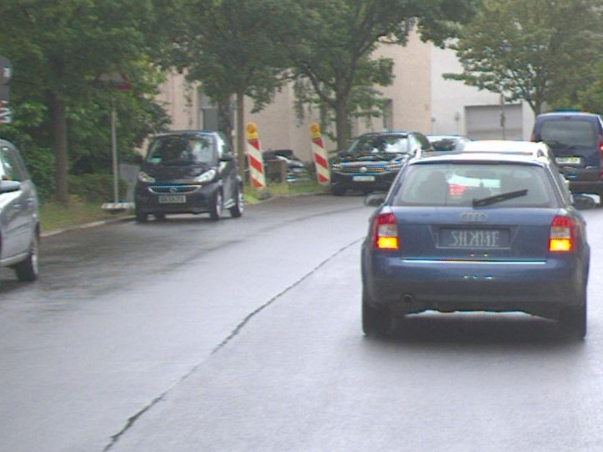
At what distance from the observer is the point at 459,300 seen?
20.7m

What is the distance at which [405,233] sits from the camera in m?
20.8

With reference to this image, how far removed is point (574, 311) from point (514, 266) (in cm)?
56

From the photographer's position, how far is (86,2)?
1871 inches

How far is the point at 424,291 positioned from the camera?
20.8 metres

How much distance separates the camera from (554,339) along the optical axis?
68.4 ft

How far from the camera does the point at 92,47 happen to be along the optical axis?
4924cm

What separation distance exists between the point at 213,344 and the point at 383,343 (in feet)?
4.15

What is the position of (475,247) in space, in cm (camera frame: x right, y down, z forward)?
(125, 15, 2051)

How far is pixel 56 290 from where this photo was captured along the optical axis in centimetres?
2926

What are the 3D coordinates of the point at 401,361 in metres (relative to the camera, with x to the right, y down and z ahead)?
(0.69, 0.93, 19.66)

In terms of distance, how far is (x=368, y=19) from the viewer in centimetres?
6954

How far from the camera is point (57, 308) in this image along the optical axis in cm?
2656

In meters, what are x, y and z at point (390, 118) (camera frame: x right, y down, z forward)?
(2.42, -2.88, 77.44)

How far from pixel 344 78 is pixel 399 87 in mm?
5732

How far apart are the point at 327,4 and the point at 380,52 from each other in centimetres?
943
